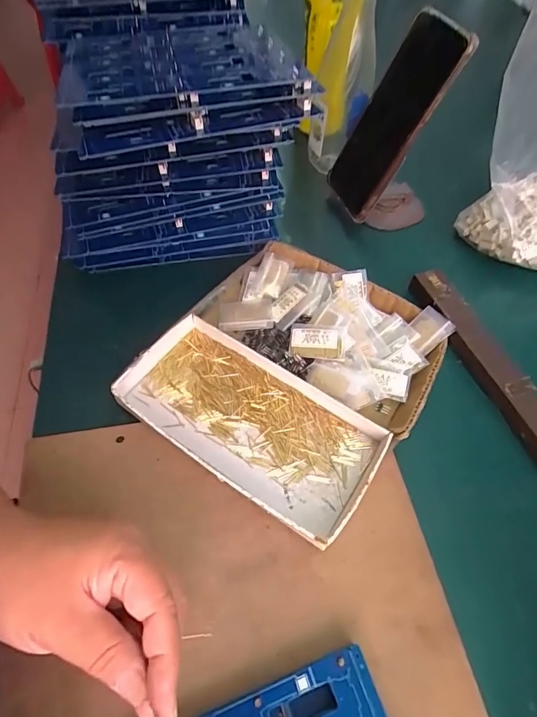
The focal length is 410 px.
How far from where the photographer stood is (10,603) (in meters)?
0.183

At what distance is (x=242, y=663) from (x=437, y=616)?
0.121m

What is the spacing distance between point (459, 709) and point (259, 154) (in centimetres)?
41.7

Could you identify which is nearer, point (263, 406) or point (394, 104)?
point (263, 406)

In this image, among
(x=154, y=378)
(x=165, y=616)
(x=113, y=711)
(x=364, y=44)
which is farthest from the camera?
(x=364, y=44)

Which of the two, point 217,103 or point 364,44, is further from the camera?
point 364,44

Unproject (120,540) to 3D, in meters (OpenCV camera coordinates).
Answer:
(-0.075, 0.092, 0.208)

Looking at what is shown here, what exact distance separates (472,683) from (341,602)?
82 mm

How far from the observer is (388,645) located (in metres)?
0.244

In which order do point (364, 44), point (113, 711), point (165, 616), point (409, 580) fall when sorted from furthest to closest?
point (364, 44), point (409, 580), point (113, 711), point (165, 616)

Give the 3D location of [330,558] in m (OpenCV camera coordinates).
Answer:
(0.040, 0.130, 0.266)

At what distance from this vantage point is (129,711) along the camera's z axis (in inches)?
8.80

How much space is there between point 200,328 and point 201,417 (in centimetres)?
8.1

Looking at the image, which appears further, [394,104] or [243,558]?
[394,104]

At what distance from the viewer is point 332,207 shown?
47.1cm

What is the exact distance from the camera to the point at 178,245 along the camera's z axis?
39.6 cm

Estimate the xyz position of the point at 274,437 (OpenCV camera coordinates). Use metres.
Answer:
(0.004, 0.059, 0.306)

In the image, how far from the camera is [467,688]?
0.233m

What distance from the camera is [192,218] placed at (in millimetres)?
388

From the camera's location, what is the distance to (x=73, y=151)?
12.34 inches

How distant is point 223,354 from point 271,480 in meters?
0.113

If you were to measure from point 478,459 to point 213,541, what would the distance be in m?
0.209

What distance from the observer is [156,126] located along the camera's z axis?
330mm
